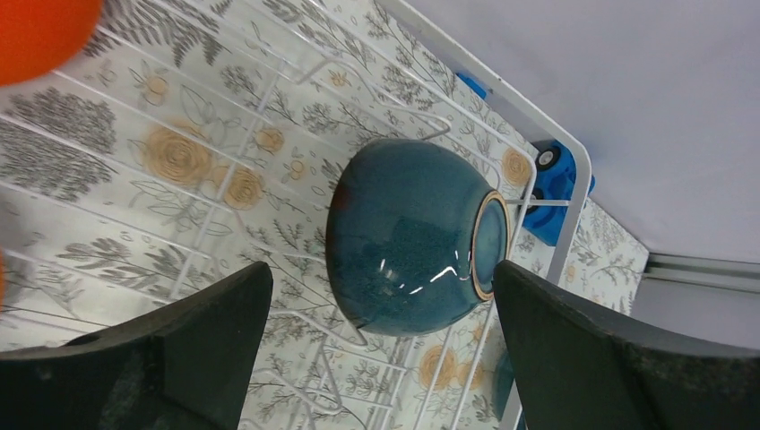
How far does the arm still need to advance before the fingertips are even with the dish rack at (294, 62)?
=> 17.9 cm
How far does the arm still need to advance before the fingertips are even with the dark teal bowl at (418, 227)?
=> 3.4 cm
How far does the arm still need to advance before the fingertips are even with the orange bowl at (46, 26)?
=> 9.0 cm
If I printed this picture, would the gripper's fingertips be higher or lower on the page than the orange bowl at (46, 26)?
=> lower
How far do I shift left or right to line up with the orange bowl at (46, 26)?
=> left by 14.6 cm
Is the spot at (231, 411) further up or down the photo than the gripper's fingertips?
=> down
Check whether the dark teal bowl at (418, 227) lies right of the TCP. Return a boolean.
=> true
